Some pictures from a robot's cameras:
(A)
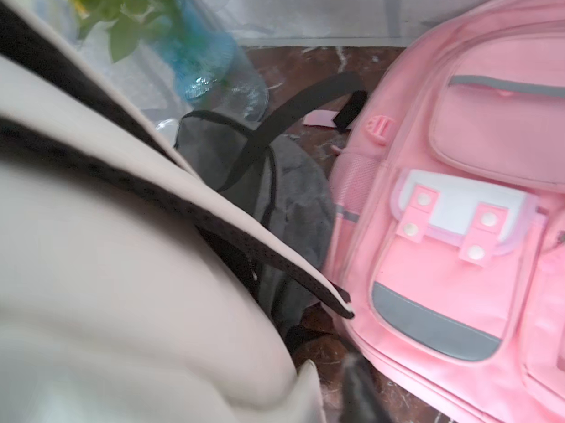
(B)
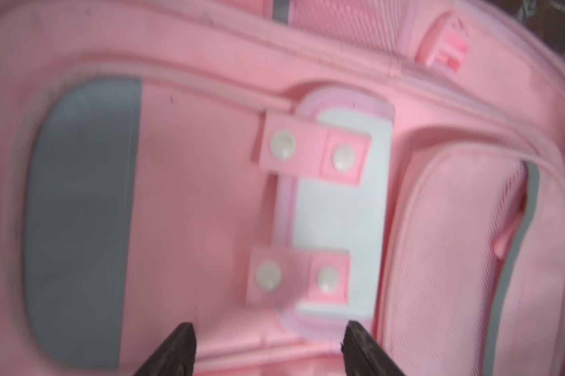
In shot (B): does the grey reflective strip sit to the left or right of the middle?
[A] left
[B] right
A
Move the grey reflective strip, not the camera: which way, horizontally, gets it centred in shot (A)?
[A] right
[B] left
B
